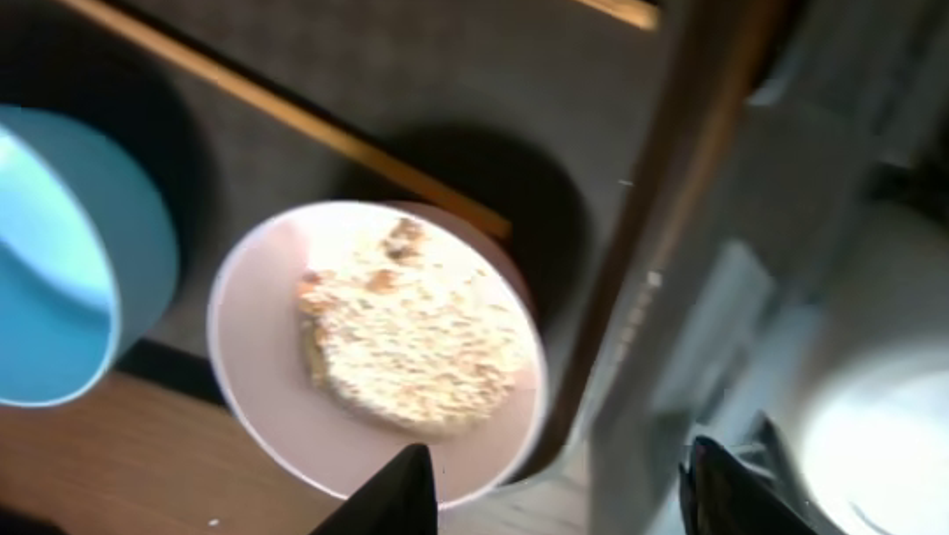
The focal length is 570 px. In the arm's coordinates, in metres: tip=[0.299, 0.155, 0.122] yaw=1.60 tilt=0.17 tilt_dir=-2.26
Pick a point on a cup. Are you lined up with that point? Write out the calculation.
Cup: at (944, 442)
Spot straight below the gripper: (597, 263)
Gap right in the picture ~ 0.083 m
Gap up in the picture ~ -0.009 m
Picture right, in the arm's axes = (cos(yaw), sin(yaw)) = (cos(1.60), sin(1.60)) = (-0.029, 1.000)
Picture up, in the arm's axes = (-sin(yaw), cos(yaw)) = (-1.000, -0.029)
Move = gap right * picture right + gap up * picture up = 0.083 * (-0.029, 1.000) + (-0.009) * (-1.000, -0.029) = (0.007, 0.083) m
Goal = tip + move = (0.299, 0.155) + (0.007, 0.083) = (0.306, 0.238) m
Distance to move = sqrt(0.007**2 + 0.083**2) = 0.083 m
Lined up (within 0.02 m)? 0.083 >= 0.02, so no
